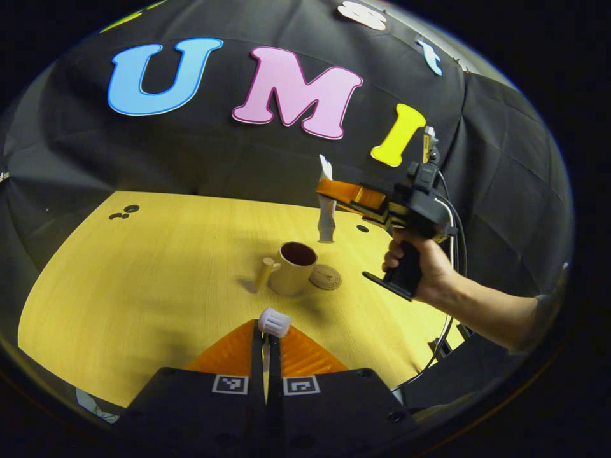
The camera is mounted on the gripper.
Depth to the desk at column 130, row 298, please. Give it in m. Measured from the camera, the desk at column 130, row 298 is 0.25 m away.
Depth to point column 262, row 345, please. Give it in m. Measured from the camera, point column 262, row 345 is 0.10 m away.
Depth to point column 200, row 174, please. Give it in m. Measured from the camera, point column 200, row 174 is 0.56 m away.
